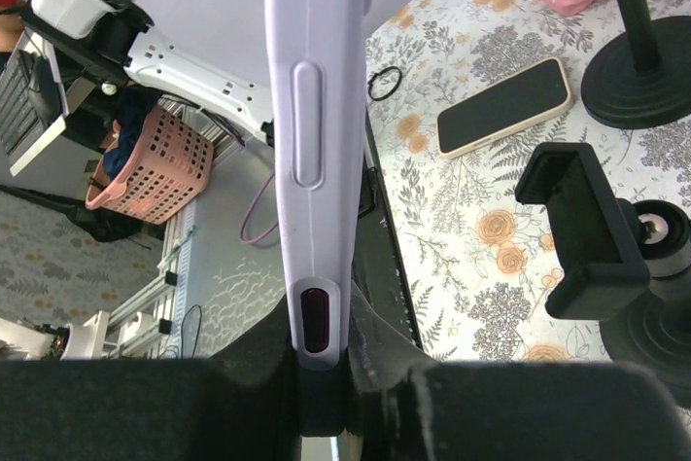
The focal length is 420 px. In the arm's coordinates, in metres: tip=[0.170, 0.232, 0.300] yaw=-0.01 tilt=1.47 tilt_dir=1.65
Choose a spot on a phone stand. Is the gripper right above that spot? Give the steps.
Phone stand: at (659, 71)
Where the gripper would land: (570, 398)
Offset right in the picture ~ 0.153 m
Offset up in the picture ~ 0.254 m
Picture right, in the arm's axes = (cos(yaw), sin(yaw)) = (cos(-0.01), sin(-0.01)) = (1.000, -0.010)
Picture up, in the arm's axes = (-sin(yaw), cos(yaw)) = (0.010, 1.000)
Move = offset right * picture right + offset up * picture up = 0.153 * (1.000, -0.010) + 0.254 * (0.010, 1.000) = (0.156, 0.252) m
Target = tip + move = (0.170, 0.232) + (0.156, 0.252) = (0.326, 0.484) m
Distance to move = sqrt(0.156**2 + 0.252**2) = 0.296 m
Lined up (within 0.02 m)? 0.296 >= 0.02, so no
